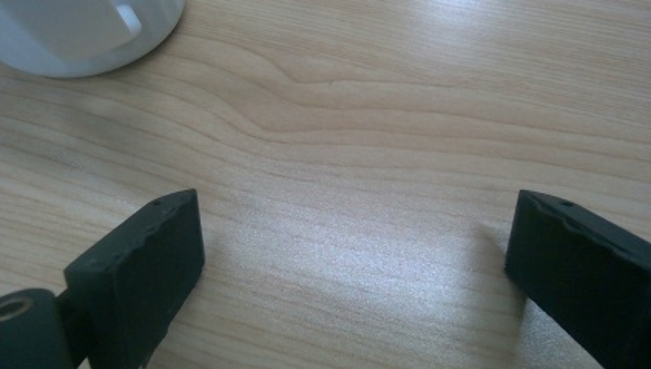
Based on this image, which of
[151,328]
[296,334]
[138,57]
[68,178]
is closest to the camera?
[151,328]

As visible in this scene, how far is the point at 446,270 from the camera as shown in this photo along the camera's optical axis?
10.0 centimetres

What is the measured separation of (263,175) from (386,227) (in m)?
0.044

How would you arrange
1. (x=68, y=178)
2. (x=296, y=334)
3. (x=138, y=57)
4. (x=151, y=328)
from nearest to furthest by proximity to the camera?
1. (x=151, y=328)
2. (x=296, y=334)
3. (x=68, y=178)
4. (x=138, y=57)

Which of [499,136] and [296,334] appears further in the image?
[499,136]

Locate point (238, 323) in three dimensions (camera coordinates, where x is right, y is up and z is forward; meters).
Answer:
(-0.024, -0.039, 0.093)

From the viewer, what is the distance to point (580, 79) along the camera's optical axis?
133mm

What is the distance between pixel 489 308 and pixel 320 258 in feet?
0.166

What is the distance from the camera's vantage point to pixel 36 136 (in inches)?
4.73

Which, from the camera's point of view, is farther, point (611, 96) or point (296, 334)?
point (611, 96)

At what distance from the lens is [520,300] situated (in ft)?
0.315

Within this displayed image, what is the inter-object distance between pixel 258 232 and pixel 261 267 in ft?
0.037

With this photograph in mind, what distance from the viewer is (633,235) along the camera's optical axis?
65 mm

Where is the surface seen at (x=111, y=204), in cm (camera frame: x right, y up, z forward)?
(-7.0, -0.7, 10.9)

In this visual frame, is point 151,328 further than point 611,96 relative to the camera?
No

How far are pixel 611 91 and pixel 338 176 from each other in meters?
0.113

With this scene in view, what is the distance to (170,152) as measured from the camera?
11.8 centimetres

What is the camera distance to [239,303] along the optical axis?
9.6 cm

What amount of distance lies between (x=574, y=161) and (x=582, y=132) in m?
0.014

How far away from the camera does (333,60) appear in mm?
137

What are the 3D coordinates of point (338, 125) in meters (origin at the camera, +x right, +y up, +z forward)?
(0.005, 0.021, 0.123)

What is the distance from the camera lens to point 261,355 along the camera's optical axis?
90mm

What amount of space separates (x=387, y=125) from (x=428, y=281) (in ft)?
0.184
